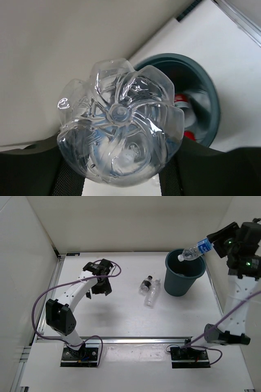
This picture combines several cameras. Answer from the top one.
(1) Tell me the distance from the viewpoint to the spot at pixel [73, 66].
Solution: roughly 62.1 cm
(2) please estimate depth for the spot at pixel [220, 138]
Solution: roughly 45.5 cm
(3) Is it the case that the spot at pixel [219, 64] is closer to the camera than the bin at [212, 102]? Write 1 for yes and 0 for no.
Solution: 0
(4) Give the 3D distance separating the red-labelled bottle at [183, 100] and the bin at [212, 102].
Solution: roughly 17.9 cm
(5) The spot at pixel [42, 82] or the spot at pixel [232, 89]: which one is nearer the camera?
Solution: the spot at pixel [232, 89]
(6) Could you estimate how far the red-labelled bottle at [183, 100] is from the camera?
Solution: roughly 43.4 cm
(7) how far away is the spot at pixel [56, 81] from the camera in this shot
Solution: roughly 65.1 cm
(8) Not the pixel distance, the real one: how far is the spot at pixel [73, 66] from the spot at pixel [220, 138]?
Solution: roughly 56.2 cm
